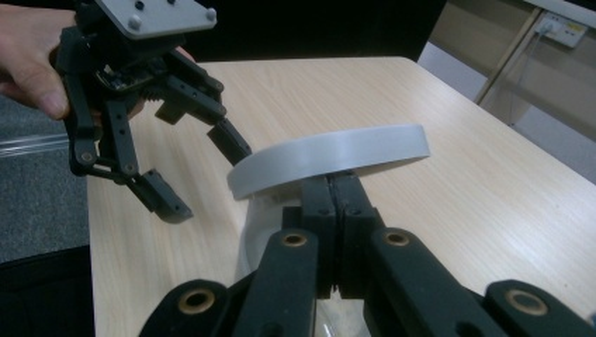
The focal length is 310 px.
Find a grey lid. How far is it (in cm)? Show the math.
Pixel: (331, 157)
Endpoints: (321, 134), (330, 172)
Size in pixels = sqrt((330 - 321)^2 + (172 - 134)^2) = 39 px
Physical size: about 1.3 cm
Depth = focal length * physical size / size in pixels = 310 * 1.3 / 39 = 10.3 cm
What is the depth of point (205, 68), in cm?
45.7
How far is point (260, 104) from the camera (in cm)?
41.2
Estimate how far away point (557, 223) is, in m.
0.346
